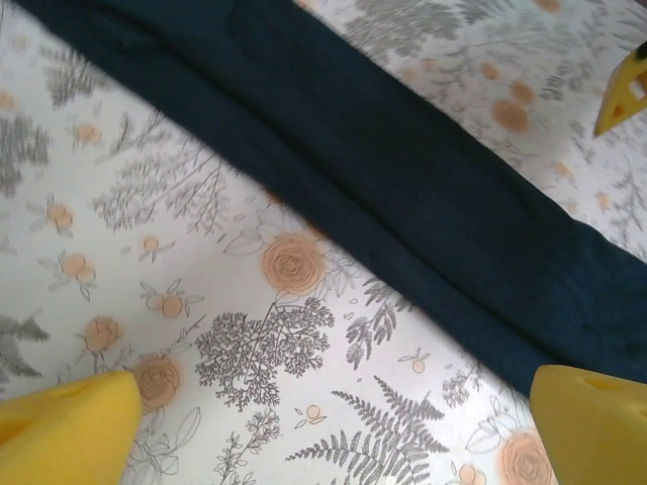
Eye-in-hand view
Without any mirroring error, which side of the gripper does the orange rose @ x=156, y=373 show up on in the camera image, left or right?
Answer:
Left.
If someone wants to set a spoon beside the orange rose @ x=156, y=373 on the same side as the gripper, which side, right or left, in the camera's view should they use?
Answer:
Right.
